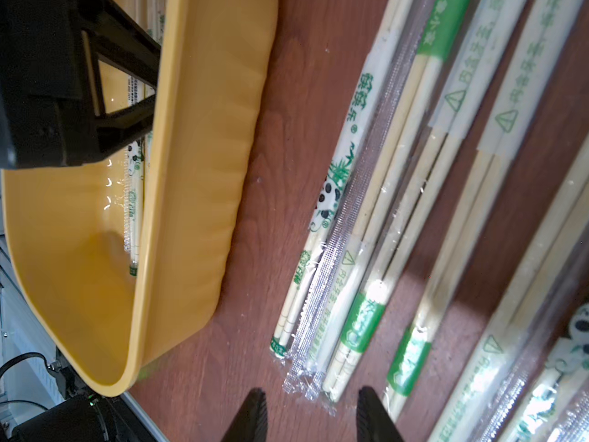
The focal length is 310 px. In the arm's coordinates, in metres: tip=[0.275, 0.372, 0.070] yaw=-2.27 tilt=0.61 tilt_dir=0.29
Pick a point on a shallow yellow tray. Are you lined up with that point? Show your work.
Shallow yellow tray: at (113, 318)
Spot straight below the gripper: (382, 335)
Gap right in the image ≈ -0.184 m
Gap up in the image ≈ -0.022 m, ignoring height (the point only appears above the landing spot because of the viewpoint)
Image right, in the arm's axes = (cos(yaw), sin(yaw)) = (cos(-2.27), sin(-2.27)) = (-0.644, -0.765)
Image up, in the arm's axes = (-sin(yaw), cos(yaw)) = (0.765, -0.644)
Move = gap right * image right + gap up * image up = -0.184 * (-0.644, -0.765) + (-0.022) * (0.765, -0.644) = (0.102, 0.155) m
New position = tip + move = (0.275, 0.372) + (0.102, 0.155) = (0.377, 0.527) m
Distance to move = sqrt(0.102^2 + 0.155^2) = 0.186 m
Lined up (within 0.02 m)? 0.186 >= 0.02, so no
